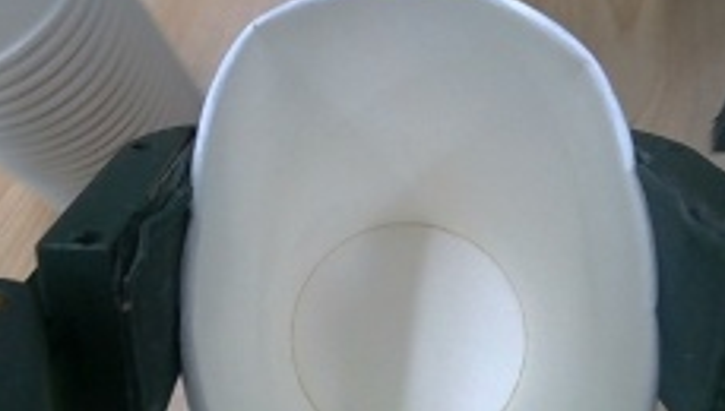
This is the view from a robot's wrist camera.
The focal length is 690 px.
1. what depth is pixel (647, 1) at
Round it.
That's 26 cm.
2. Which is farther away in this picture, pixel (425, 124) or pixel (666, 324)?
It's pixel (425, 124).
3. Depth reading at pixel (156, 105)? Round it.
About 22 cm from the camera.
